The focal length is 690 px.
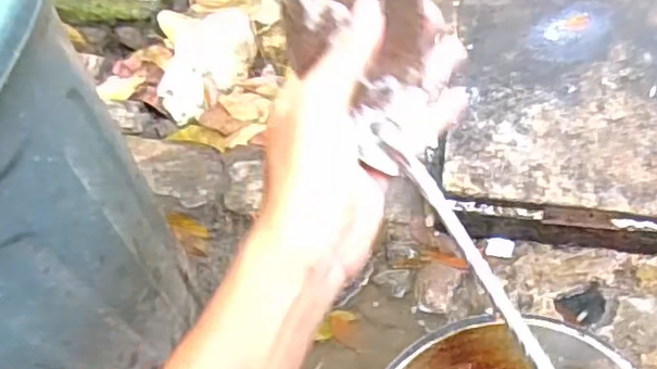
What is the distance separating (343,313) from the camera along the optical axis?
0.86 m

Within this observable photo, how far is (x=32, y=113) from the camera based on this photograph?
45.0 centimetres

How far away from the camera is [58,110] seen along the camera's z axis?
1.604ft

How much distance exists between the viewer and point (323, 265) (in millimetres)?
310

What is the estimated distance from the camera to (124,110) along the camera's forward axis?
1.05 metres

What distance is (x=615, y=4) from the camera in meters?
0.99

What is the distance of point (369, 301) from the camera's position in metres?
0.86

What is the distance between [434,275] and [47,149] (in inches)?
20.12

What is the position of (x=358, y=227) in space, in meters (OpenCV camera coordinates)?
(0.016, 0.021, 0.330)

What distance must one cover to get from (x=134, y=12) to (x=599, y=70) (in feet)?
2.34

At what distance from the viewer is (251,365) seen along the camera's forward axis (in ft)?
0.92

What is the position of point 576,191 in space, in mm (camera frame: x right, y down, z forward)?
(309, 8, 817)

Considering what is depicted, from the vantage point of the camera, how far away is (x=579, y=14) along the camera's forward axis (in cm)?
98.6

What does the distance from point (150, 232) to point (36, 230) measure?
19.9 cm

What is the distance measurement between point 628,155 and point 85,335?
65.5 cm

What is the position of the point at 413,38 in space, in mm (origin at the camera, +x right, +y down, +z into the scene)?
(48, -78, 379)
